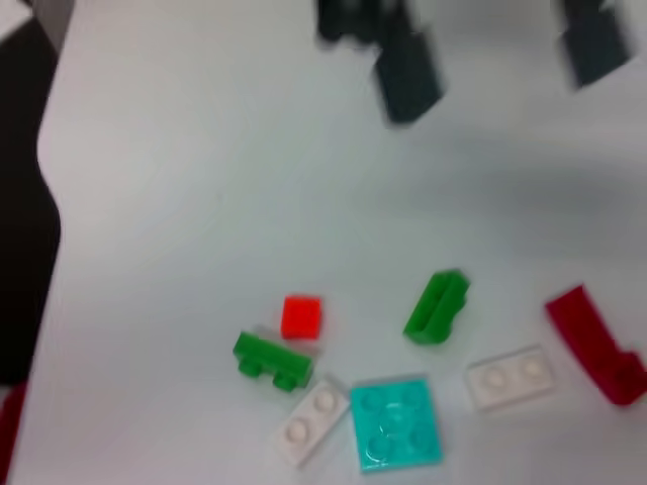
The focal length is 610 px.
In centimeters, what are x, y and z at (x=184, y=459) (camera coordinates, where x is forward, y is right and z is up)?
(25.3, -6.0, -8.7)

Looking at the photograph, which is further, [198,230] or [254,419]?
[198,230]

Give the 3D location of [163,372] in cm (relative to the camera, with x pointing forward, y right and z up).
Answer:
(27.0, -7.3, -5.5)

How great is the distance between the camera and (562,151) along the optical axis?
31.1 centimetres

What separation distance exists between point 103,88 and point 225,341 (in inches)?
6.53

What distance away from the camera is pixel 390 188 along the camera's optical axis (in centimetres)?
30.6

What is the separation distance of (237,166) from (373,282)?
0.312 feet

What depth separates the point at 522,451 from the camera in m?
0.249

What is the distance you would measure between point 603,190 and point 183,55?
23.6cm

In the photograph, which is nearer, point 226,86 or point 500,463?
point 500,463

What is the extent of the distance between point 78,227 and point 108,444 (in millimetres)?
107

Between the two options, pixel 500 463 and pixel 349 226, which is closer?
pixel 500 463

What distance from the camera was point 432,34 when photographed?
349 mm

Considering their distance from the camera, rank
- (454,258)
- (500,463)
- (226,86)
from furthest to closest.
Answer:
1. (226,86)
2. (454,258)
3. (500,463)

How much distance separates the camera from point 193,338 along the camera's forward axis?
0.905ft

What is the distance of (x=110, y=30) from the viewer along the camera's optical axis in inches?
14.18

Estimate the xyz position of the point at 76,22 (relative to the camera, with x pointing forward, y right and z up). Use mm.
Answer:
(363, -149, 132)

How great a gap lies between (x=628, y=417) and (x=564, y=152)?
13.1cm

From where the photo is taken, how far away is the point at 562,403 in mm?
257

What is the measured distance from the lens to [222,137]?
12.77 inches

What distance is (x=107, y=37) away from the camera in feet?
1.174

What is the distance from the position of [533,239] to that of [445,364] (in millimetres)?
75

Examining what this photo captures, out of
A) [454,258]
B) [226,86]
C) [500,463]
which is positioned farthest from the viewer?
[226,86]
